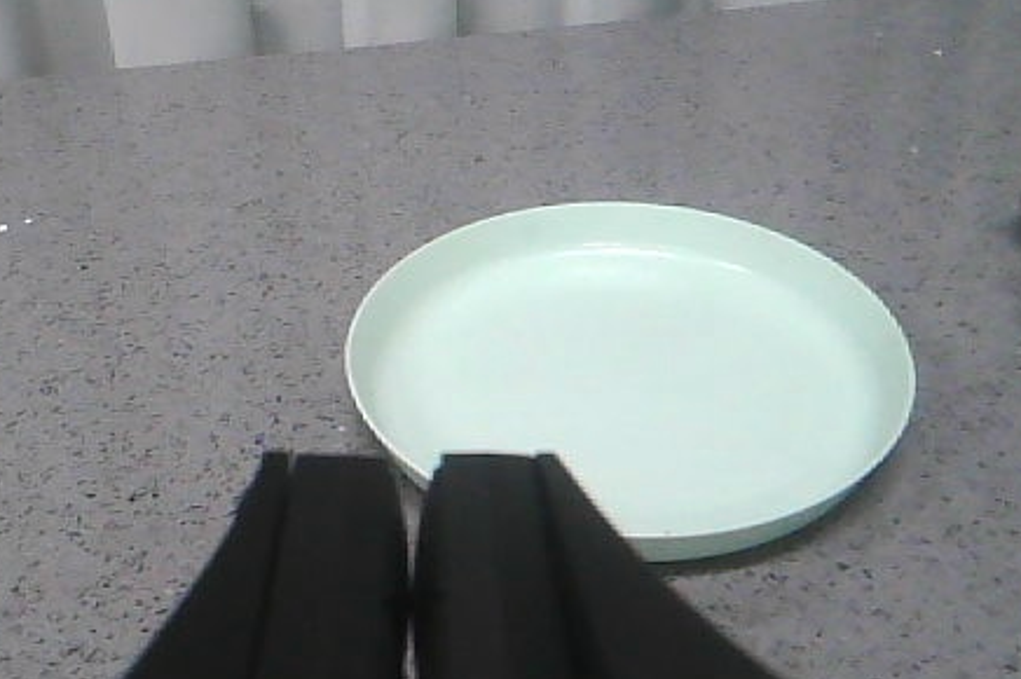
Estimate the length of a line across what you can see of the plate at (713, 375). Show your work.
Real span ~ 18.3 cm
Edge pixels: (372, 287), (888, 450)
Apparent span = sqrt((888 - 372)**2 + (450 - 287)**2) = 541 px
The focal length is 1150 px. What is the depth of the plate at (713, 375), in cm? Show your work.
Depth = focal length * real span / apparent span = 1150 * 18.3 / 541 = 38.9 cm
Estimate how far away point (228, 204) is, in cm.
53.4
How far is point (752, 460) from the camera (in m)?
0.361
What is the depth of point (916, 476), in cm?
35.7
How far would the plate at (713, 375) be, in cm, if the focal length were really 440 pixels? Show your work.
Depth = focal length * real span / apparent span = 440 * 18.3 / 541 = 14.9 cm
